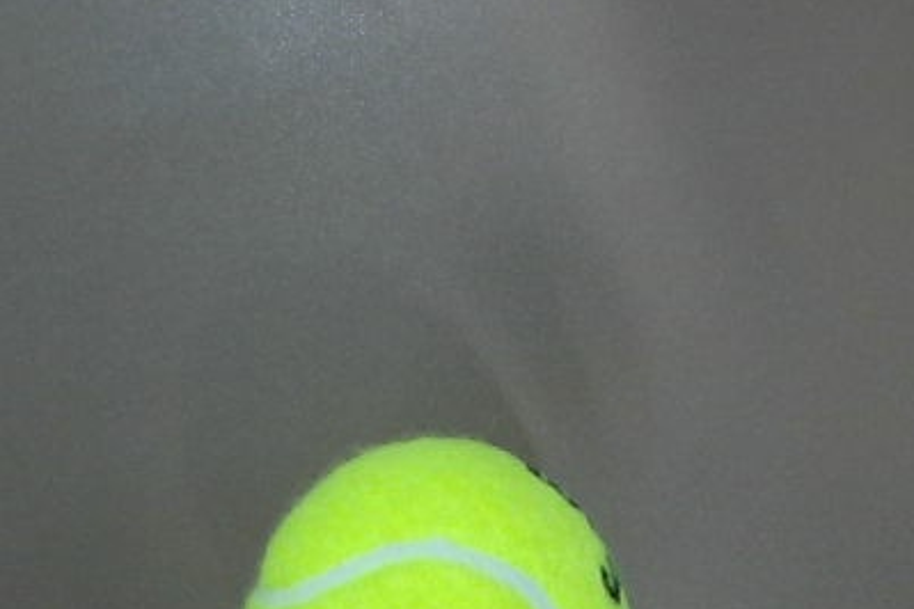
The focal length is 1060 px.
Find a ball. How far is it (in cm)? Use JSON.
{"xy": [436, 580], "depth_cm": 16.4}
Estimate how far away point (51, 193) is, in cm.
23.2
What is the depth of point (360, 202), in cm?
23.6
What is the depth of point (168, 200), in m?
0.233
